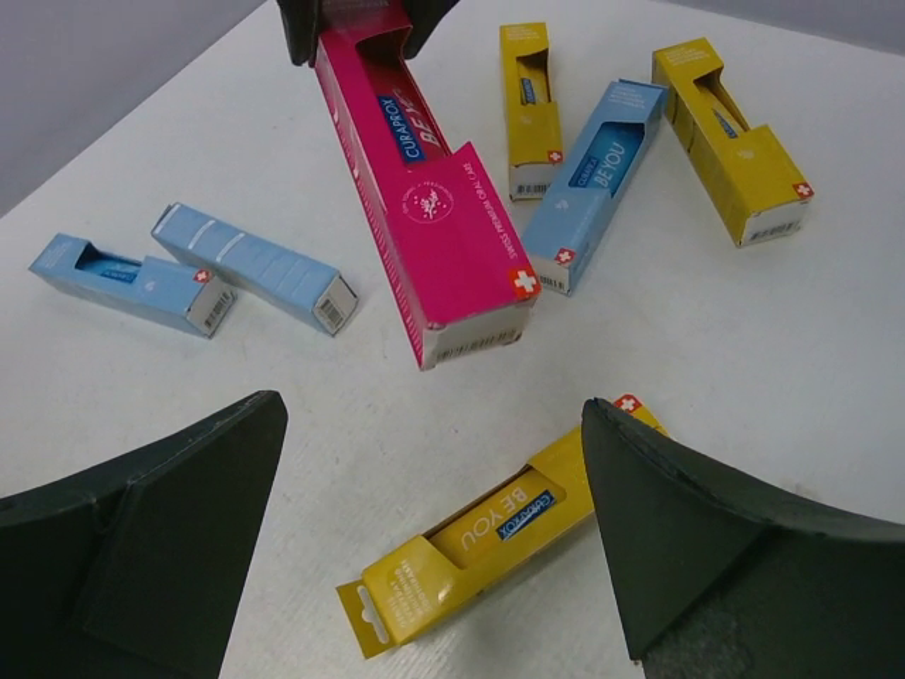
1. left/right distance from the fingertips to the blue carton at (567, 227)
Looks like 73 millimeters right.
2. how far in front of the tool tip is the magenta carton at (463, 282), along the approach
Approximately 35 millimeters.
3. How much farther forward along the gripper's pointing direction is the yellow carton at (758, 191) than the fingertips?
191 millimeters from the fingertips.
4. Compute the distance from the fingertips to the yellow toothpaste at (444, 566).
My estimate: 137 millimeters.
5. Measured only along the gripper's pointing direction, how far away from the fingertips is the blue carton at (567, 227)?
186 millimeters ahead.
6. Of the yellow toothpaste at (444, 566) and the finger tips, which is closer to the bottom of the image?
The yellow toothpaste at (444, 566) is nearer the bottom of the image than the finger tips.
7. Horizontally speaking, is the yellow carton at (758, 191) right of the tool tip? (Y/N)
Y
